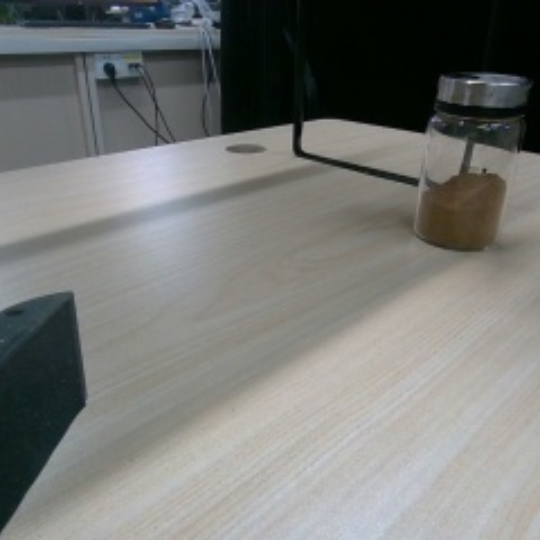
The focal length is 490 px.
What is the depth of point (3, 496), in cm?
6.3
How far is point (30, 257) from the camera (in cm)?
31.3
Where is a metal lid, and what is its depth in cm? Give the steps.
Pixel: (493, 91)
Edges: (437, 90), (527, 90)
Apparent span = 527 − 437 = 90 px
Real span ≈ 5.2 cm
Distance = focal length × real span ÷ apparent span = 490 × 5.2 ÷ 90 = 28.3 cm
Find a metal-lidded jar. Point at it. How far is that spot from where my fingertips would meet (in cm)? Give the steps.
Where the fingertips would meet: at (318, 302), depth ≈ 11.4 cm
Metal-lidded jar: at (478, 124), depth ≈ 29.4 cm
Ahead = object depth − fingertip depth = 29.4 − 11.4 = 18.0 cm
Right of the fingertips ≈ 11.2 cm
Down from the fingertips ≈ -9.5 cm
Total distance = √(ahead² + right² + down²) = √(18.0² + 11.2² + (-9.5)²) = 23.2 cm
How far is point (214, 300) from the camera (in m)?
0.268
